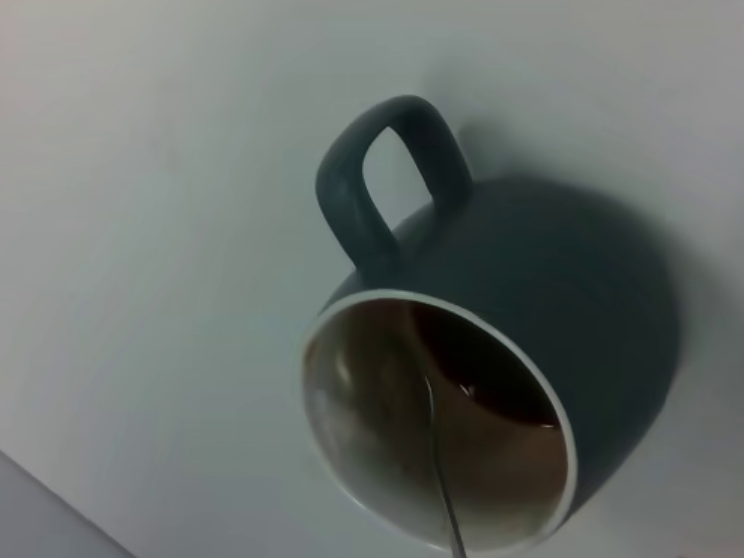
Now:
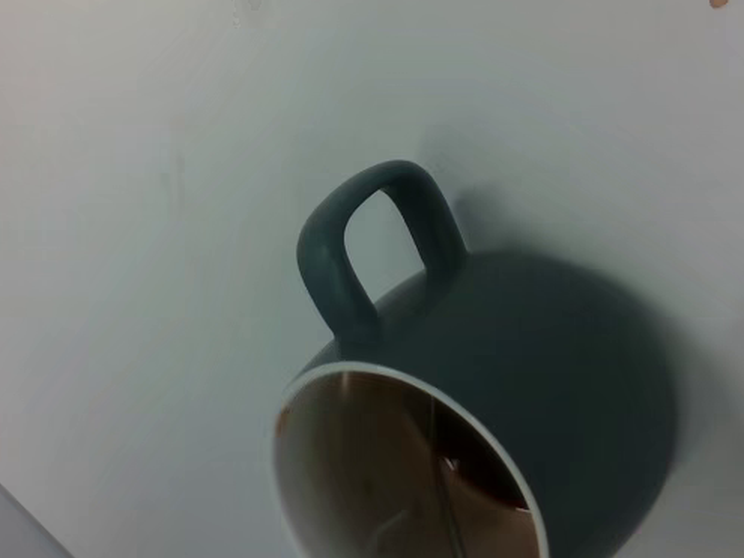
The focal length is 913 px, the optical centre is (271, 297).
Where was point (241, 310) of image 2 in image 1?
[248, 261]
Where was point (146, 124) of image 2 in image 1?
[143, 83]
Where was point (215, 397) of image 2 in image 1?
[227, 349]
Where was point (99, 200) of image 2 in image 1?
[100, 163]
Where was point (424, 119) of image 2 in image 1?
[422, 57]
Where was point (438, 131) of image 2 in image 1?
[436, 68]
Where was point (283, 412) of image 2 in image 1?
[311, 344]
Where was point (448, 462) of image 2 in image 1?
[463, 388]
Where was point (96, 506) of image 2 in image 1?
[113, 466]
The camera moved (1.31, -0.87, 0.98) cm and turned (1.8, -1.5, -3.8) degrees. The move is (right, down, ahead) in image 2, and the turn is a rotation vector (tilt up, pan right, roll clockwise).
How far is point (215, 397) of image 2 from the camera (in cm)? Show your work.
In image 1: (227, 349)
Lens distortion: small
Without the rotation = (227, 349) rotated by (-1.8, 1.5, 3.8) degrees = (247, 376)
Shift in x = 247 - 215 = 32 px
Pixels from centre = 247 - 271 = -24 px
Depth = (focal length * move right - pixels from centre * move ahead) / shift = (913 * 1.31 - (-24) * 0.98) / 32 = (1196.03 - (-23.52)) / 32 = 1219.55 / 32 = 38.1 cm
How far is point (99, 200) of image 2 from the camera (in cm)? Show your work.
In image 1: (100, 163)
Lens distortion: small
Without the rotation = (100, 163) rotated by (-1.8, 1.5, 3.8) degrees = (133, 183)
Shift in x = 133 - 99 = 34 px
Pixels from centre = 133 - 271 = -138 px
Depth = (focal length * move right - pixels from centre * move ahead) / shift = (913 * 1.31 - (-138) * 0.98) / 34 = (1196.03 - (-135.24)) / 34 = 1331.27 / 34 = 39.2 cm
